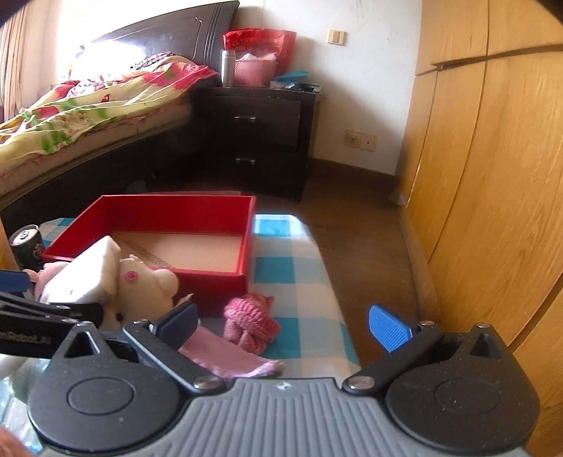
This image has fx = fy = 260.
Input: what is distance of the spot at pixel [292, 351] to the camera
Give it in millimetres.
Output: About 266 mm from the camera.
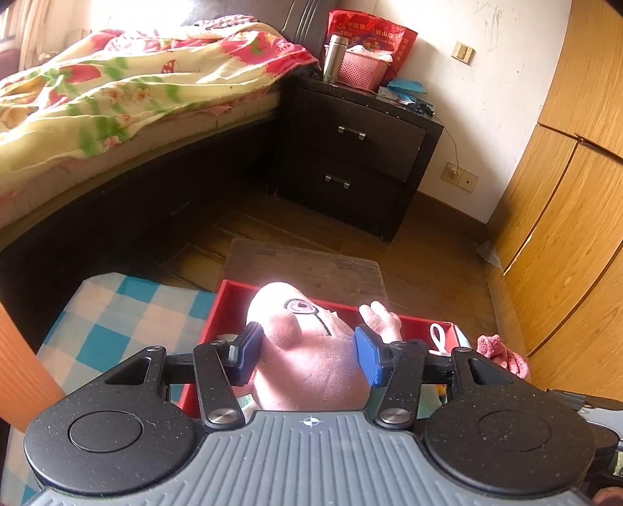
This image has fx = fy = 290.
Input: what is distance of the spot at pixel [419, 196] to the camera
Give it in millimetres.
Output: About 1291 mm from the camera.
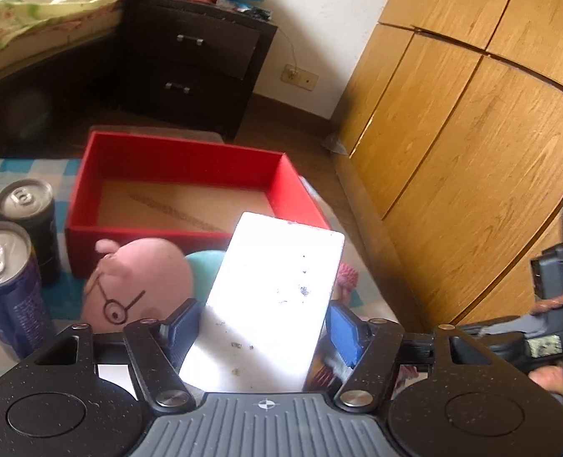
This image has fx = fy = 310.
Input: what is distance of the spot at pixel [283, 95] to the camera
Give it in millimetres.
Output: About 1447 mm from the camera.
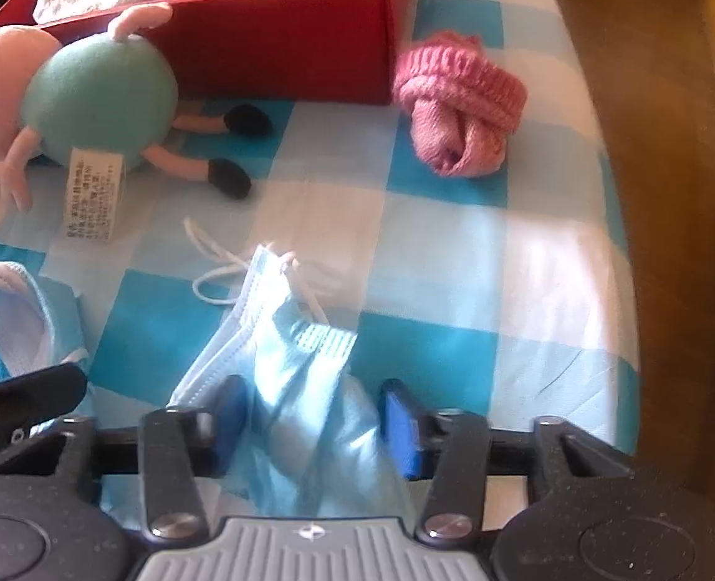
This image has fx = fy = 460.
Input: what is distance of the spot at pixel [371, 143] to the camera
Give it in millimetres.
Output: About 215 mm from the camera.
